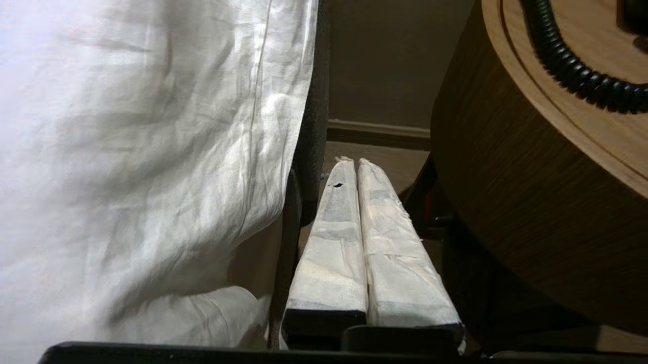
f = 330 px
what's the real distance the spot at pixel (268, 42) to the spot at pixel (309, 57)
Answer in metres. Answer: about 0.030 metres
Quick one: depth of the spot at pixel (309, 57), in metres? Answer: about 0.233 metres
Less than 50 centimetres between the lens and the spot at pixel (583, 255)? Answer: yes
